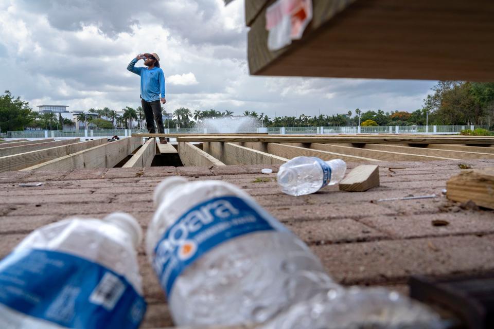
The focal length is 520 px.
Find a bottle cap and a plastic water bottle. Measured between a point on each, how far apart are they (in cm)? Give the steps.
Bottle cap: at (126, 225), depth ≈ 29.3 cm
Plastic water bottle: at (226, 255), depth ≈ 26.3 cm
Offset across the image ≈ 5.8 cm
Depth offset = 29.3 − 26.3 = 3.0 cm
Total distance = √(offset across the image² + depth offset²) = √(5.8² + 3.0²) = 6.5 cm
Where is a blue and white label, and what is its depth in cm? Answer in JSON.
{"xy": [206, 233], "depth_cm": 25.9}
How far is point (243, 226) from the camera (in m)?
0.26
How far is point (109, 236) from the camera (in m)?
0.28
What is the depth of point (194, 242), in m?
0.26
